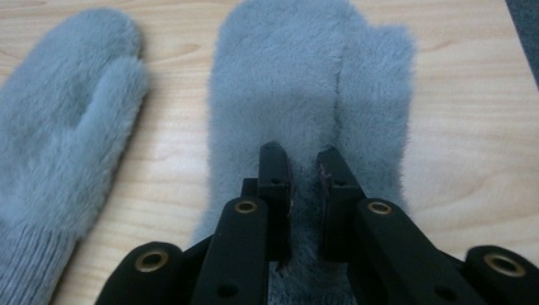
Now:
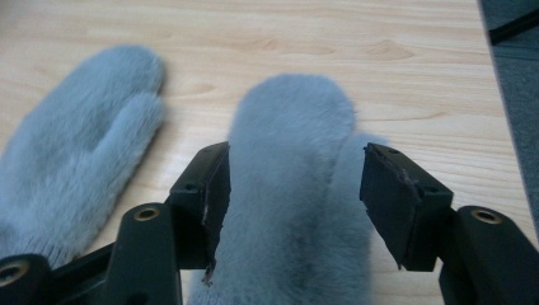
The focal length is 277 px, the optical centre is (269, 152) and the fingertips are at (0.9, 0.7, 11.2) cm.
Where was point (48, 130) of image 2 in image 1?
[21, 109]
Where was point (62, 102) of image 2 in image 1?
[31, 77]
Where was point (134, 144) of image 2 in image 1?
[121, 113]
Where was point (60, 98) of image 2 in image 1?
[27, 73]
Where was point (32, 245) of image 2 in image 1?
[27, 234]
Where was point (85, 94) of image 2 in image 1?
[56, 66]
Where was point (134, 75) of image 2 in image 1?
[108, 40]
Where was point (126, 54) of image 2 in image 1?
[95, 17]
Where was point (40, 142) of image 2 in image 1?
[13, 123]
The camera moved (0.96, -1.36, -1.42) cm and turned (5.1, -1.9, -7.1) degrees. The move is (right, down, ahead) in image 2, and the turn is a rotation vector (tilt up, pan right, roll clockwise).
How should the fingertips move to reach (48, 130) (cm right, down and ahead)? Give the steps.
Same point in image 1: (21, 109)
Lens distortion: small
With the camera's turn undone = (21, 109) rotated by (-5.1, 1.9, 7.1) degrees = (46, 106)
Shift in y = 106 - 130 = -24 px
Pixels from centre = 106 - 152 = -46 px
Depth = (focal length * move down - pixels from centre * move ahead) / shift = (277 * (-1.36) - (-46) * (-1.42)) / (-24) = (-376.72 - 65.32) / (-24) = -442.04 / (-24) = 18.4 cm
Right of the camera = (x - centre x) * depth / focal length = (48 - 269) * 18.4 / 277 = -14.7 cm
Down from the camera = (y - centre y) * depth / focal length = (130 - 152) * 18.4 / 277 = -1.5 cm
From the fingertips = (right, down, depth) - fingertips = (-14.7, -1.5, 18.4) - (0.9, 0.7, 11.2) = (-15.6, -2.2, 7.2) cm
Is that point where the fingertips would close? no
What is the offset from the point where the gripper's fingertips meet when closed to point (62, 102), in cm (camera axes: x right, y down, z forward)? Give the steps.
Same point in image 1: (31, 77)
Lens distortion: small
With the camera's turn undone = (31, 77) rotated by (-5.1, 1.9, 7.1) degrees = (61, 78)
Shift in y = 78 - 102 = -24 px
Pixels from centre = 78 - 152 = -74 px
Depth = (focal length * move down - pixels from centre * move ahead) / shift = (277 * (-1.36) - (-74) * (-1.42)) / (-24) = (-376.72 - 105.08) / (-24) = -481.8 / (-24) = 20.1 cm
Right of the camera = (x - centre x) * depth / focal length = (62 - 269) * 20.1 / 277 = -15.0 cm
Down from the camera = (y - centre y) * depth / focal length = (102 - 152) * 20.1 / 277 = -3.6 cm
From the fingertips = (right, down, depth) - fingertips = (-15.0, -3.6, 20.1) - (0.9, 0.7, 11.2) = (-15.9, -4.3, 8.9) cm
Is that point where the fingertips would close? no
